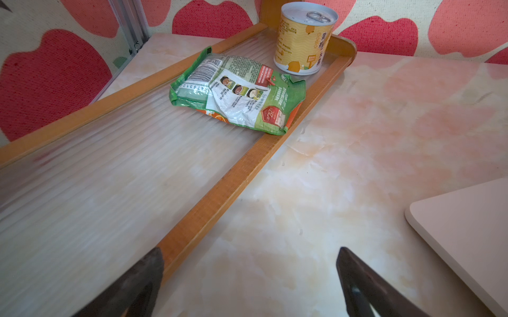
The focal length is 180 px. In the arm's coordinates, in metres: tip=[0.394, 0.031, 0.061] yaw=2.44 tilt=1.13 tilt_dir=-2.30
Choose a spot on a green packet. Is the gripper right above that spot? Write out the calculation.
Green packet: pixel (241, 90)
Spot straight below the gripper: (247, 270)
Error right in the picture ≈ -0.008 m
Error up in the picture ≈ 0.163 m
Picture right, in the arm's axes = (cos(yaw), sin(yaw)) = (cos(2.44), sin(2.44)) = (-0.764, 0.645)
Picture up, in the arm's axes = (-sin(yaw), cos(yaw)) = (-0.645, -0.764)
Move = error right × picture right + error up × picture up = -0.008 × (-0.764, 0.645) + 0.163 × (-0.645, -0.764) = (-0.099, -0.130) m
New position = tip + move = (0.394, 0.031) + (-0.099, -0.130) = (0.295, -0.099) m
Length of the move = √((-0.099)² + (-0.130)²) = 0.163 m
Lined up (within 0.02 m)? 0.163 ≥ 0.02, so no
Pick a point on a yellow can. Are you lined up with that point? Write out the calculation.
Yellow can: pixel (302, 38)
Spot straight below the gripper: (247, 270)
Error right in the picture ≈ 0.067 m
Error up in the picture ≈ 0.231 m
Picture right, in the arm's axes = (cos(yaw), sin(yaw)) = (cos(2.44), sin(2.44)) = (-0.764, 0.645)
Picture up, in the arm's axes = (-sin(yaw), cos(yaw)) = (-0.645, -0.764)
Move = error right × picture right + error up × picture up = 0.067 × (-0.764, 0.645) + 0.231 × (-0.645, -0.764) = (-0.200, -0.133) m
New position = tip + move = (0.394, 0.031) + (-0.200, -0.133) = (0.194, -0.102) m
Length of the move = √((-0.200)² + (-0.133)²) = 0.240 m
Lined up (within 0.02 m)? 0.240 ≥ 0.02, so no
